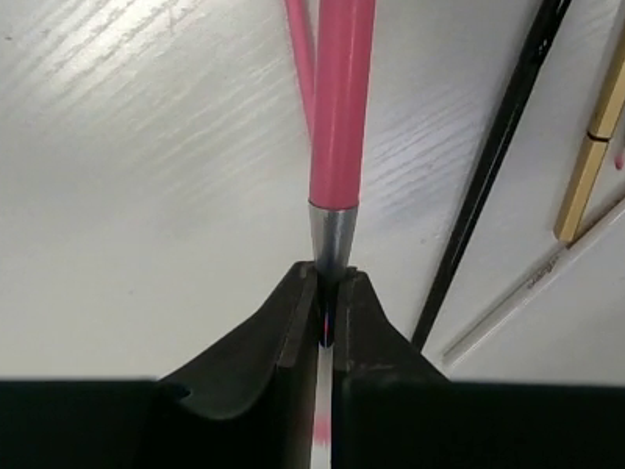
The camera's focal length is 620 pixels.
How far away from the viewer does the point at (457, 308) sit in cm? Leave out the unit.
24.1
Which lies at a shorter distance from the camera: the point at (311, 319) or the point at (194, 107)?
point at (311, 319)
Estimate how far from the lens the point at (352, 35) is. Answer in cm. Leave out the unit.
11.2
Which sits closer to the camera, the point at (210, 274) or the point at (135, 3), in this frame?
point at (135, 3)
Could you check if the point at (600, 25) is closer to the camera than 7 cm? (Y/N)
N
